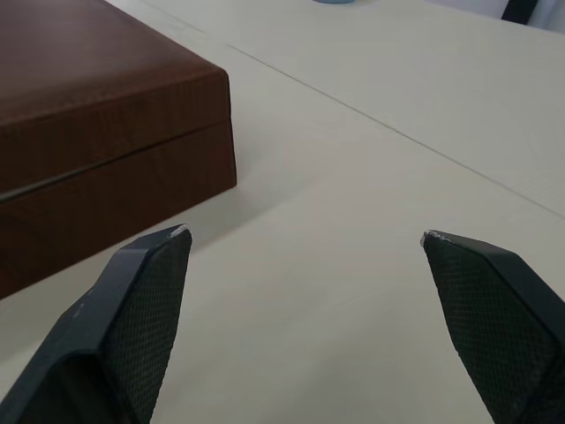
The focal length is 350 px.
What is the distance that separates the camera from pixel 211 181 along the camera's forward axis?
0.212m

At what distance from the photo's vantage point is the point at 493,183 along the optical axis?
23.2cm

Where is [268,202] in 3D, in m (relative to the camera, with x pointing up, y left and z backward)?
(0.007, 0.007, -0.215)

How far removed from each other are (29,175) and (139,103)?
55 mm

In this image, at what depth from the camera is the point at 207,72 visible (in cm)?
17.2

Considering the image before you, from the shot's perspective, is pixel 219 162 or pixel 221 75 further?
pixel 219 162

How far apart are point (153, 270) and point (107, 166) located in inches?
4.37

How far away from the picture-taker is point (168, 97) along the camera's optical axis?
163 millimetres

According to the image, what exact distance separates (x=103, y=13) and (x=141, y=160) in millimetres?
141

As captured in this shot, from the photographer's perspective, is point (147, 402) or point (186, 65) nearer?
point (147, 402)

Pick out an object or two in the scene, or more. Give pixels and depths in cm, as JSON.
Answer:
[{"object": "box", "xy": [97, 116], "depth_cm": 14.6}]

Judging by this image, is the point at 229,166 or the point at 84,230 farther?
the point at 229,166

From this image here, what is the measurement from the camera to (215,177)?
212mm

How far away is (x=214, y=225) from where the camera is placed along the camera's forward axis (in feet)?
0.659

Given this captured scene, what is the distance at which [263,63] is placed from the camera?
367 mm

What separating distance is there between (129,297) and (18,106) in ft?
0.394

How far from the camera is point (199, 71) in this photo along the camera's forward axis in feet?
0.560

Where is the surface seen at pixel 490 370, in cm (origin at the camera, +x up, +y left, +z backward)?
(-3.3, -4.4, -7.1)
